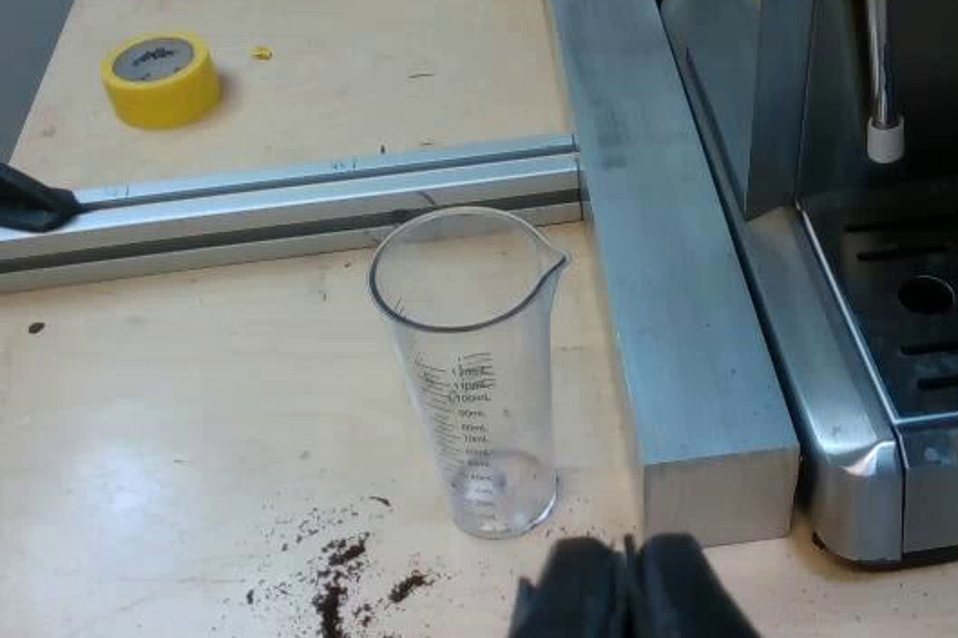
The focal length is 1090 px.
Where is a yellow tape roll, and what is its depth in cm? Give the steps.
Location: (163, 77)
Endpoints: (111, 97), (213, 63)
Apparent size = √((213 − 111)² + (97 − 63)²) = 108 px
Physical size ≈ 5.3 cm
Distance from the camera = focal length × physical size / apparent size = 1090 × 5.3 / 108 = 53.5 cm
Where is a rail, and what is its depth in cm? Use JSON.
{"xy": [290, 209], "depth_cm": 48.3}
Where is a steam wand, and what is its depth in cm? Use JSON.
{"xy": [881, 44], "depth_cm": 36.5}
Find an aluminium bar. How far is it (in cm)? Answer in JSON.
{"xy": [661, 261], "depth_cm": 40.8}
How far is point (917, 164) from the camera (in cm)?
41.2
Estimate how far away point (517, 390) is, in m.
0.335
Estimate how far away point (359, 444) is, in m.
0.421
